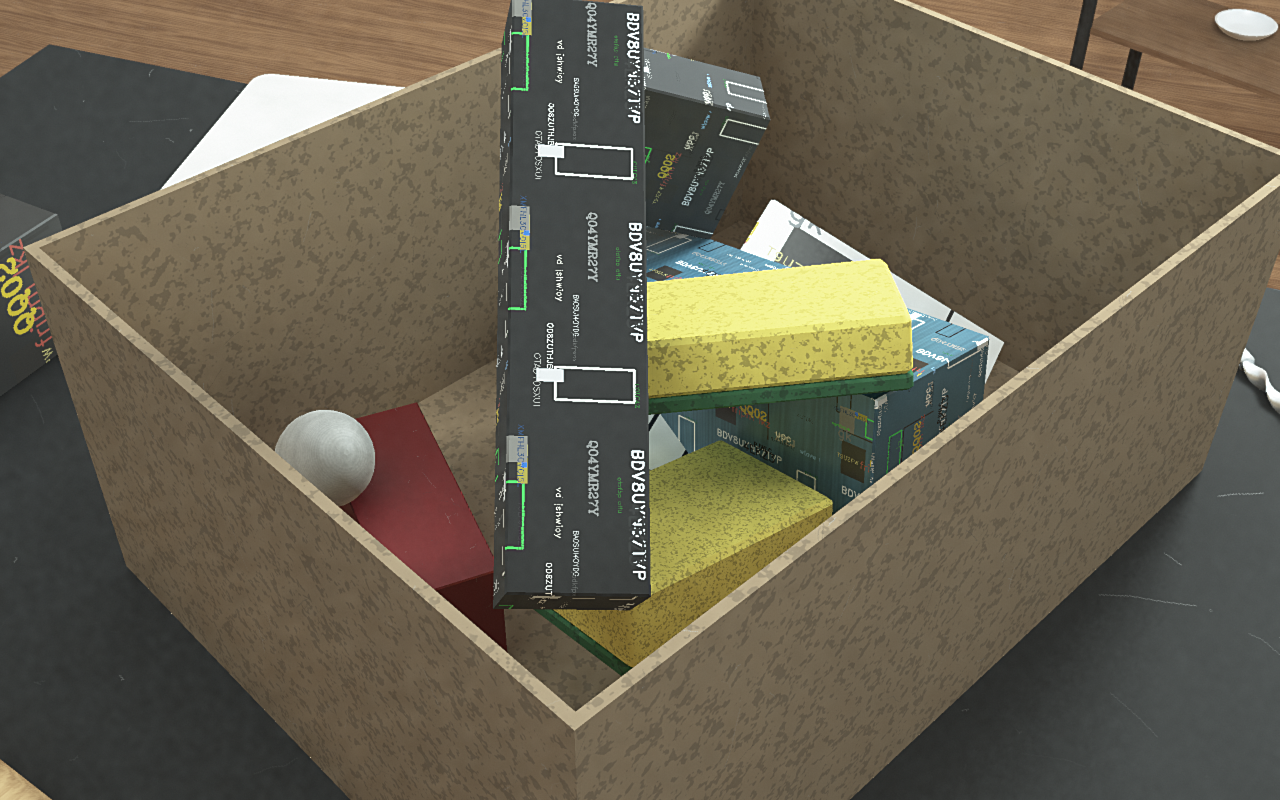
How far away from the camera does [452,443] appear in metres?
0.702

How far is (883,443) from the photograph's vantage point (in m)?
0.531

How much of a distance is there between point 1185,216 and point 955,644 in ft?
0.731

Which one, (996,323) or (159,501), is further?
(996,323)

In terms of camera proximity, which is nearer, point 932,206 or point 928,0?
point 932,206

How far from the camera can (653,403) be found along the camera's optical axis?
1.696ft

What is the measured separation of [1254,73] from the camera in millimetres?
1950

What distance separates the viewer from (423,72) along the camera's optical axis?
240.4 centimetres

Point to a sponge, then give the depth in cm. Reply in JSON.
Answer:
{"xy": [776, 337], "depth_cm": 50.6}

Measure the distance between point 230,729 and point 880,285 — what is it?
1.009 feet

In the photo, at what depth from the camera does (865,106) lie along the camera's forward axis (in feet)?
2.425

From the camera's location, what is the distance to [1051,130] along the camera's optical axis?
66.4 cm

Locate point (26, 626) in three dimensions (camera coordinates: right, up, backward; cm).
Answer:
(-26.0, -9.6, -61.7)

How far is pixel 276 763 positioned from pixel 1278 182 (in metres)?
0.453

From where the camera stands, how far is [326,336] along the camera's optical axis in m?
0.658

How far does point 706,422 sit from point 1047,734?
0.602 ft

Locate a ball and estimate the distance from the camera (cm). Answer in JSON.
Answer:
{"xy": [329, 453], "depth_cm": 56.6}

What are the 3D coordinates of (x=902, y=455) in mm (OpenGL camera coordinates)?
(98, -21, -543)

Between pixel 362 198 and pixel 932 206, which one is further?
pixel 932 206
